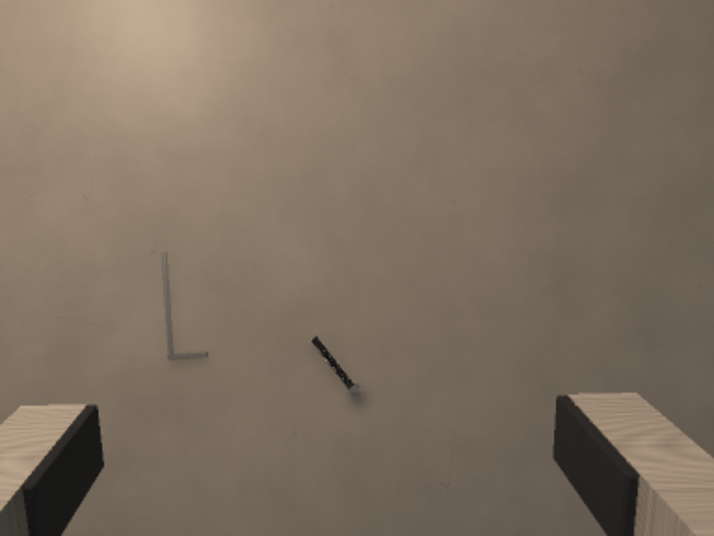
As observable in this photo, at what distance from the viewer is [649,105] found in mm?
463

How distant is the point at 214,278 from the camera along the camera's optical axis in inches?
17.41

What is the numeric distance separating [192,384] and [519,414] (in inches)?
7.99

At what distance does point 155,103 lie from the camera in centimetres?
45.2

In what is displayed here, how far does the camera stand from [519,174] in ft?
1.496

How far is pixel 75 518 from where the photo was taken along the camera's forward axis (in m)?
0.424

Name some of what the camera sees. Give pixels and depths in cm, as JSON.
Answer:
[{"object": "bolt", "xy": [335, 367], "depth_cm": 43.3}, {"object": "hex key", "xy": [168, 319], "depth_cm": 43.5}]

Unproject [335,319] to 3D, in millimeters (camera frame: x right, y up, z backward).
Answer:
(-14, -32, -442)

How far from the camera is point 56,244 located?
44.1 cm

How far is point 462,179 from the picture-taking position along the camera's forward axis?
45.4 cm

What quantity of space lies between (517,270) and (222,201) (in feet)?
0.622

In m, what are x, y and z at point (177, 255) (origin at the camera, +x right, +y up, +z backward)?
(-0.114, 0.008, -0.443)

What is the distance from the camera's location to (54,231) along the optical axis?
44.2cm
